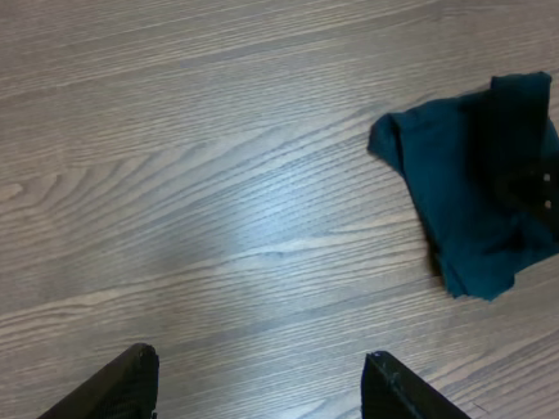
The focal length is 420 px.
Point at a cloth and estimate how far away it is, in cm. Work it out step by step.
Position in the image: (460, 140)
Opposite edges: (454, 98), (514, 274)
Apparent size = √((514 − 454)² + (274 − 98)²) = 186 px
Physical size ≈ 20.2 cm
Distance from the camera = focal length × physical size ÷ apparent size = 420 × 20.2 ÷ 186 = 45.6 cm
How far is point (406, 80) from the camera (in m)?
0.458
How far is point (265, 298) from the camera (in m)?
0.423
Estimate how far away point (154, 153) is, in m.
0.427
